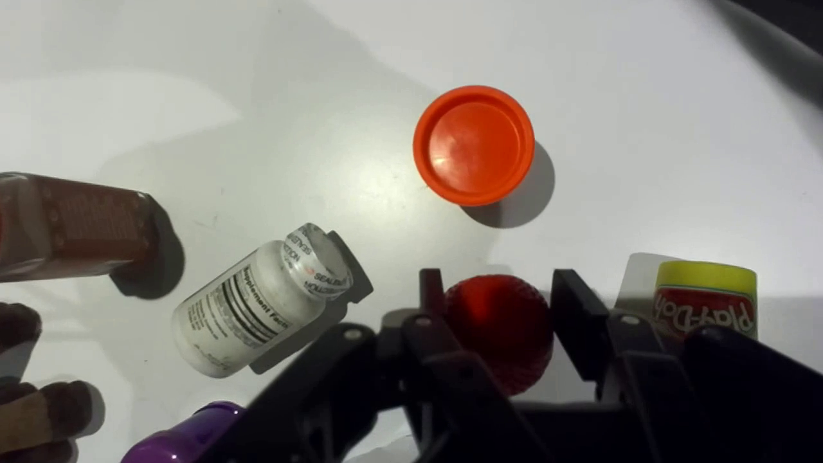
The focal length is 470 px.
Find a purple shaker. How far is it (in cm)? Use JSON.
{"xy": [218, 413], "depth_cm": 25.6}
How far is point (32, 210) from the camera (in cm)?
20.3
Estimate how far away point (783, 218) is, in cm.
22.6
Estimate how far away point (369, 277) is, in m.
0.260
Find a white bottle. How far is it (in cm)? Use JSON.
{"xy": [261, 301], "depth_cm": 21.7}
